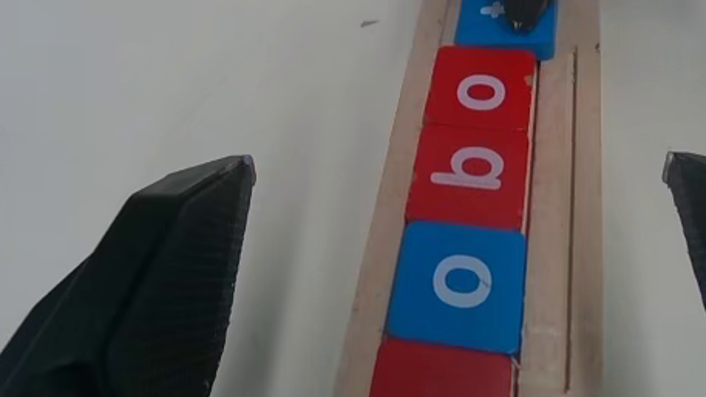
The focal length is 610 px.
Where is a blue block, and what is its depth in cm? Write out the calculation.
Location: (462, 272)
Opposite edges: (395, 278), (522, 294)
Apparent span = √((522 − 395)² + (294 − 278)²) = 128 px
True span ≈ 2.8 cm
Depth = focal length × true span ÷ apparent span = 610 × 2.8 ÷ 128 = 13.3 cm
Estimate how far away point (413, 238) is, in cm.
13.9
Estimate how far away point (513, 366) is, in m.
0.122
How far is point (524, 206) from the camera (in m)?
0.143
